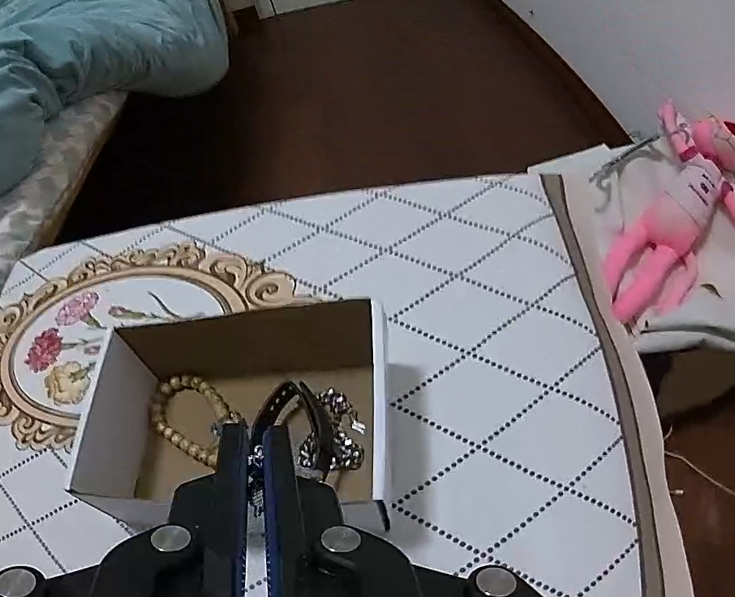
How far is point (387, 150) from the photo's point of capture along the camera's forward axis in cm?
119.7

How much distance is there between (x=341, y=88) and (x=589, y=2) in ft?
2.559

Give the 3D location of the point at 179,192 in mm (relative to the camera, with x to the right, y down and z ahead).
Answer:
(-479, -280, 1218)

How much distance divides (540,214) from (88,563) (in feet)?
1.421

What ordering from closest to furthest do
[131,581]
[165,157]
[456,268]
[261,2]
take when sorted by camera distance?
1. [131,581]
2. [456,268]
3. [165,157]
4. [261,2]

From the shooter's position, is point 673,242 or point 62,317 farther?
point 673,242

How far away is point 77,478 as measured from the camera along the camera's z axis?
9.27 inches

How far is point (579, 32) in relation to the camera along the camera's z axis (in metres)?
1.074

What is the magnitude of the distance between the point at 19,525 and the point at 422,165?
1067 mm

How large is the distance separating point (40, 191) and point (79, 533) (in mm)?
511

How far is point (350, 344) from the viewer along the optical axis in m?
0.317

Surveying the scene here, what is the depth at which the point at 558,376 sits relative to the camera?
314 millimetres

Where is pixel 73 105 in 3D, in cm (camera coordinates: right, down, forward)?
(-49.4, -34.8, 71.8)

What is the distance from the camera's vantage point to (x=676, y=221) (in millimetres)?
645

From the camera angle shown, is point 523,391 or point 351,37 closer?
point 523,391

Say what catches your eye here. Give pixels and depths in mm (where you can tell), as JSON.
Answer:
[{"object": "white cardboard box", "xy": [96, 442], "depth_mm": 260}, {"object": "thin silver chain", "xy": [255, 491]}, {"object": "tan beaded bracelet", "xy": [177, 418]}, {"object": "pink plush toy", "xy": [680, 215]}]

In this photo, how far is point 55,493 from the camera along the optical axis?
297 mm

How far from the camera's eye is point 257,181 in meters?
1.196
